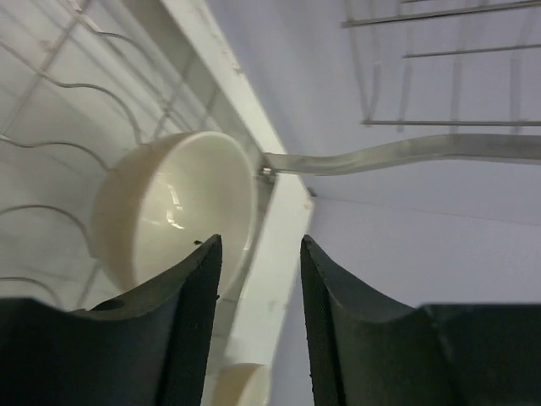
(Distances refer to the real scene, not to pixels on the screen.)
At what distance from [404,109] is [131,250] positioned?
1.356 feet

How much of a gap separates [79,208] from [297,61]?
0.32m

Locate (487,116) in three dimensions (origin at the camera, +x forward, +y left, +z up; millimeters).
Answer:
(415, -269, 114)

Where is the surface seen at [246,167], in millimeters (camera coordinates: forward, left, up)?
(227, 20, 26)

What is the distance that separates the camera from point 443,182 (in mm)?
607

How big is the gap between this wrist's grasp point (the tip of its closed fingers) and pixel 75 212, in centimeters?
11.8

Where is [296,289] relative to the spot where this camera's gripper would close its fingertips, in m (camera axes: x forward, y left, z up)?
(0.613, -0.055, -0.169)

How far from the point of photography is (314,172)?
1.162 ft

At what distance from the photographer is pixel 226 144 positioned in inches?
8.03

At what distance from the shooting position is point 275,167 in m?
0.37

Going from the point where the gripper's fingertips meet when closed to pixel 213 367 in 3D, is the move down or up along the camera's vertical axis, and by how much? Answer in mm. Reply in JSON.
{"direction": "down", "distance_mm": 196}

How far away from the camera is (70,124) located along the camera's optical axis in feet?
0.59

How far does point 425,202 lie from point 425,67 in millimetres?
401

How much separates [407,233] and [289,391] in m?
0.43

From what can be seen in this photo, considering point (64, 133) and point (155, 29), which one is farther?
point (155, 29)

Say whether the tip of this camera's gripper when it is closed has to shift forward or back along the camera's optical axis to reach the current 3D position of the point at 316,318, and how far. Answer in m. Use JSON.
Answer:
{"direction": "back", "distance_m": 0.052}

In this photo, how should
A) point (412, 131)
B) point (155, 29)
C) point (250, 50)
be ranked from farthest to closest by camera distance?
1. point (412, 131)
2. point (250, 50)
3. point (155, 29)

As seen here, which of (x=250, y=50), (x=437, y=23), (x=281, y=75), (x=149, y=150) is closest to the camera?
(x=149, y=150)

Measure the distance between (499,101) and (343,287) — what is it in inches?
16.05

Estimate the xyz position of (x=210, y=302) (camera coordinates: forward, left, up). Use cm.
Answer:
(12.1, 2.4, -3.6)

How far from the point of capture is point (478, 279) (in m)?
0.67

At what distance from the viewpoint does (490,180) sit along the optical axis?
561 millimetres

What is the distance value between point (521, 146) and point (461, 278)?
520mm

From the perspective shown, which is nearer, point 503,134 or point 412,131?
point 503,134

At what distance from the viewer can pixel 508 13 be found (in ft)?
0.83

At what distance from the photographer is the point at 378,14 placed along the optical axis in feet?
1.05

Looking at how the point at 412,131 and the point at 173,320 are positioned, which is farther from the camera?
the point at 412,131
